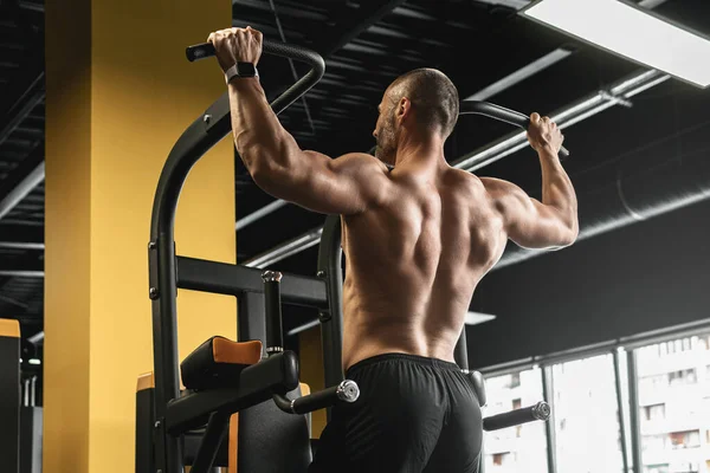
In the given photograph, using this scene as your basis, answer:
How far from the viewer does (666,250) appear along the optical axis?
780 centimetres

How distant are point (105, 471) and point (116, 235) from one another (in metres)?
0.87

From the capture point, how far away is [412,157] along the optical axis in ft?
7.64

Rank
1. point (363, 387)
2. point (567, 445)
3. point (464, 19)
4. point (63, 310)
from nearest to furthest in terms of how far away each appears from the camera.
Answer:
point (363, 387), point (63, 310), point (464, 19), point (567, 445)

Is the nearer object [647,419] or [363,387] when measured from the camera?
[363,387]

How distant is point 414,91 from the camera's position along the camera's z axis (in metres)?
2.35

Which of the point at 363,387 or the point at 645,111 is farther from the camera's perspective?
the point at 645,111

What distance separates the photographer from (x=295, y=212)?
359 inches

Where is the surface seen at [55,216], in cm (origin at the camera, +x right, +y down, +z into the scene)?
(-120, -8, 403)

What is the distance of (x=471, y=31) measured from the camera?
6.37 metres

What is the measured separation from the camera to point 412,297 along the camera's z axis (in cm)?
218

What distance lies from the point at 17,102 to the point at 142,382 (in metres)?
3.83

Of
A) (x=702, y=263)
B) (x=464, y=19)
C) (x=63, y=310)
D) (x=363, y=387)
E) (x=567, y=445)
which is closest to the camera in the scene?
(x=363, y=387)

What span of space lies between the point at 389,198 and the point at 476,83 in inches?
182

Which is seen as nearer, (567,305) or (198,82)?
(198,82)

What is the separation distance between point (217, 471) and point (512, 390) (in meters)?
7.39

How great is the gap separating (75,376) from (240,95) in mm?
1872

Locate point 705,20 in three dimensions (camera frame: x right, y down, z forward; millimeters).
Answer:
(2112, -1300, 6055)

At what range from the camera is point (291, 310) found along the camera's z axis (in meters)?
12.0

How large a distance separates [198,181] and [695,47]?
2.21 m

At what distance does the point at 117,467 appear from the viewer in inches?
137

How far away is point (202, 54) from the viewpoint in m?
2.23

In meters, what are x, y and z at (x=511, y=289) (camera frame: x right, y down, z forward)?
(1.47, 0.49, 9.45)
